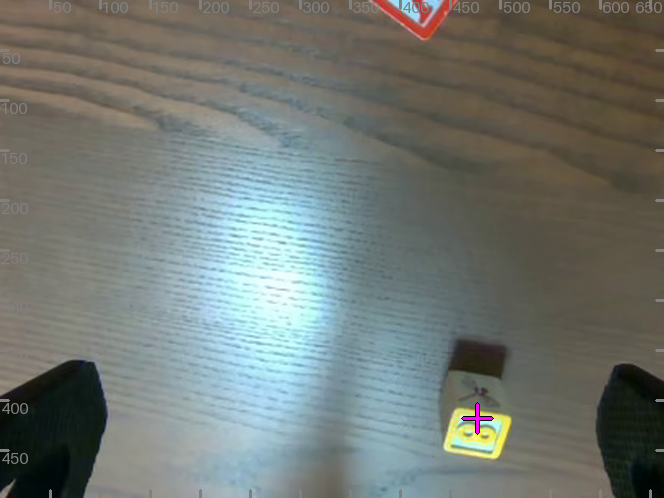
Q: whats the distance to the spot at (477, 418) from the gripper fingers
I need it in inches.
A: 8.0
